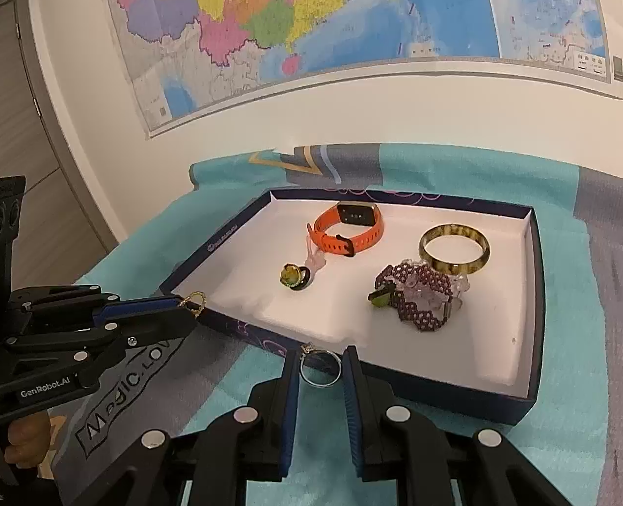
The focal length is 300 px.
1. From where this photo was taken, how far away is point (359, 91) in centimetres?
35.4 centimeters
2. How much further from the camera does point (455, 80) appear to be than point (128, 401) in centimetres?
8.4 centimeters
3. From point (359, 91), how far is point (82, 205) in centimetres?
136.0 centimeters
